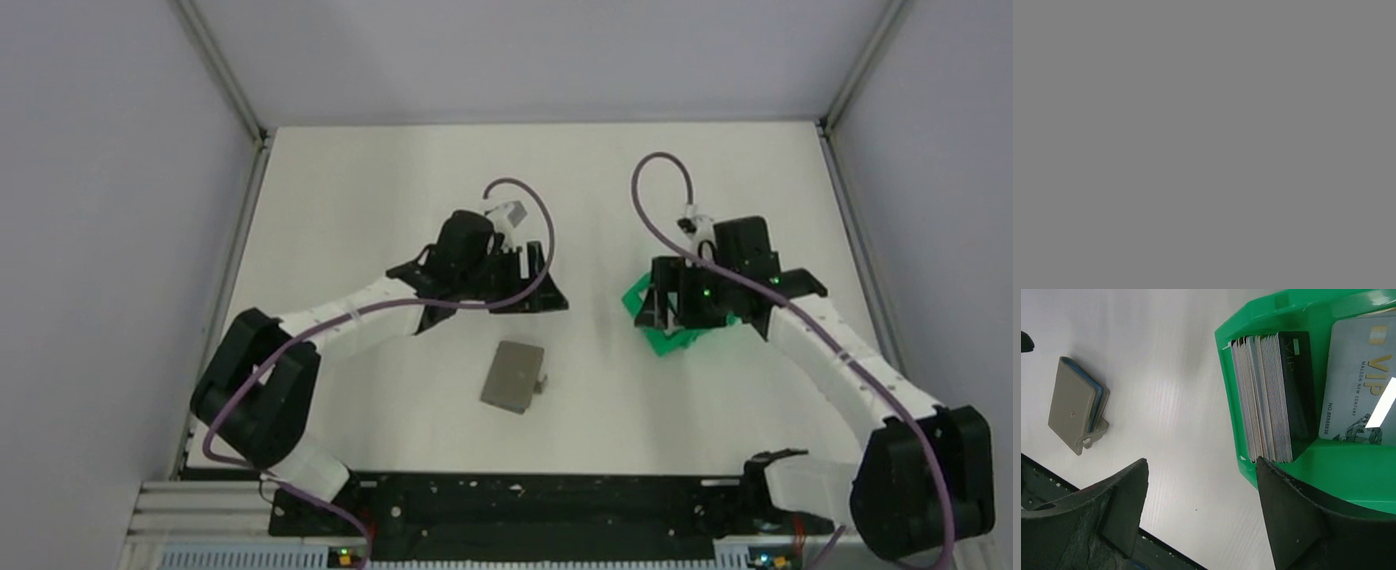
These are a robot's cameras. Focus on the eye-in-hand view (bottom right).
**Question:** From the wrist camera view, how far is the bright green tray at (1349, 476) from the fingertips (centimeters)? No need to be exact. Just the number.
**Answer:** 10

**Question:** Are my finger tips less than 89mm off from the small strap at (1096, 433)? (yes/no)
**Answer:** No

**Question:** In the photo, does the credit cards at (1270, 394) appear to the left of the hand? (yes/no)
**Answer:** No

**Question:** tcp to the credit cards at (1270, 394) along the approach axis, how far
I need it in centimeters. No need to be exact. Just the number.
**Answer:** 3

